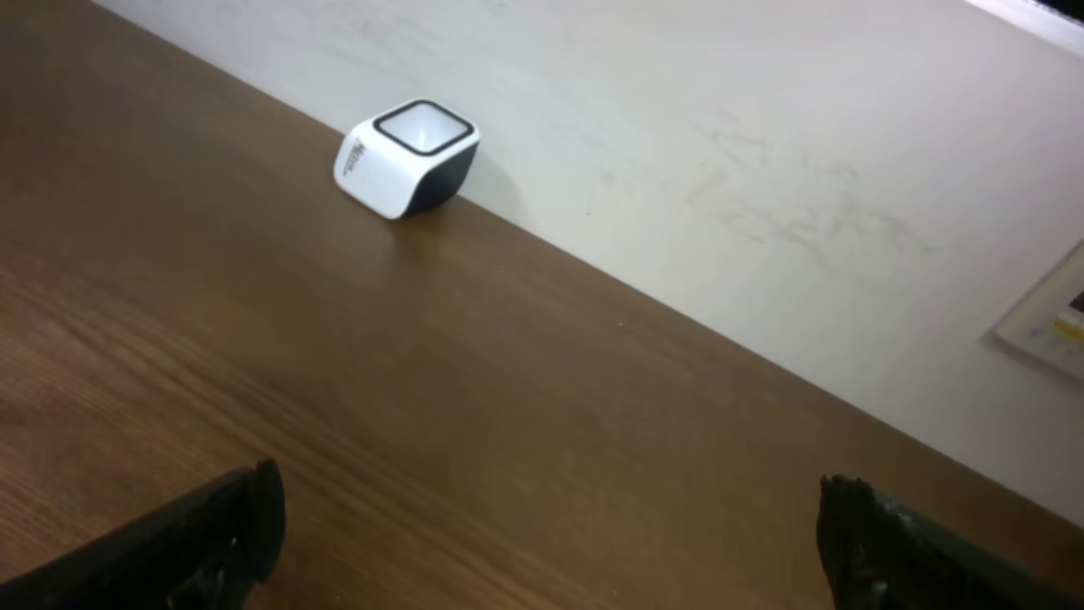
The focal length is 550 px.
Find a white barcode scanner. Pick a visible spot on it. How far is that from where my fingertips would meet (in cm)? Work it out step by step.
Where the fingertips would meet: pixel (536, 505), depth: about 9.5 cm
White barcode scanner: pixel (403, 158), depth: about 50.4 cm
Ahead = object depth - fingertip depth = 50.4 - 9.5 = 40.9 cm
Right of the fingertips: about -12.2 cm
Down from the fingertips: about -16.8 cm
Total distance = sqrt(ahead^2 + right^2 + down^2) = sqrt(40.9^2 + (-12.2)^2 + (-16.8)^2) = 45.9 cm
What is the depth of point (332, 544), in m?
0.249
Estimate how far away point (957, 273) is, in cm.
55.8
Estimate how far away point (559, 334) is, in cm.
48.4
